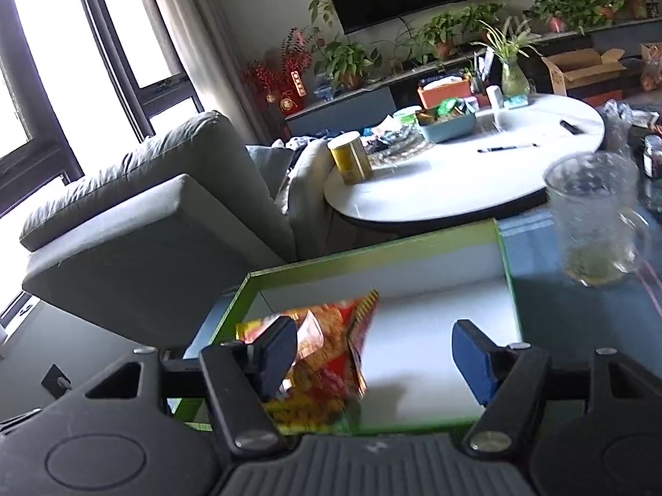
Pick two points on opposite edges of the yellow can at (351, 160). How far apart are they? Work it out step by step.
Actual span ≈ 11.6 cm
Opposite edges: (341, 135), (359, 181)
Span in the image = √((359 - 341)² + (181 - 135)²) = 49 px
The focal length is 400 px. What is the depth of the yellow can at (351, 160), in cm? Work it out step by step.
Distance = focal length × actual span / span in the image = 400 × 11.6 / 49 = 94.7 cm
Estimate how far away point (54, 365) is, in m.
0.780
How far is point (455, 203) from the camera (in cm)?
68.0
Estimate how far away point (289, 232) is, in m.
0.748
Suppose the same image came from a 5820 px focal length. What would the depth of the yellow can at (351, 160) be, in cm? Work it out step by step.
Distance = focal length × actual span / span in the image = 5820 × 11.6 / 49 = 1377.8 cm
